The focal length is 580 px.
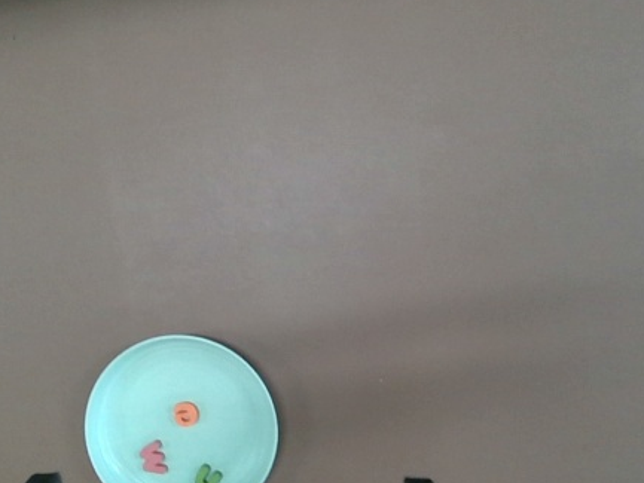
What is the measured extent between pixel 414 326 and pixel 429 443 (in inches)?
4.80

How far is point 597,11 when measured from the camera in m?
0.594

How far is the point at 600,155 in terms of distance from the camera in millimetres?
592

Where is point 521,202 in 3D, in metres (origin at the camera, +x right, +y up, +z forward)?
(0.196, 0.037, 0.591)

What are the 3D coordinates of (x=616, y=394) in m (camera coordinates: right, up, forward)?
(0.293, -0.154, 0.586)

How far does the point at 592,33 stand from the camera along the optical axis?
0.594m

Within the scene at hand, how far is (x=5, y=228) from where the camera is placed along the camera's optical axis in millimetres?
588

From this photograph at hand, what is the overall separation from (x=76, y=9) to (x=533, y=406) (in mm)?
620

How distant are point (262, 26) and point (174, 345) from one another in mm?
338

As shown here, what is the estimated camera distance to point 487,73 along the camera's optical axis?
59.3 centimetres

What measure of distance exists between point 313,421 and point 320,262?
0.165m

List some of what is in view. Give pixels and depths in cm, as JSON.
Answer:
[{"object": "green plate", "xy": [243, 403], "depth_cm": 58.5}]

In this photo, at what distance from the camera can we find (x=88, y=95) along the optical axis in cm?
59.0

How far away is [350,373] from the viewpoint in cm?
58.7

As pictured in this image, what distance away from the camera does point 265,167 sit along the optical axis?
23.25 inches
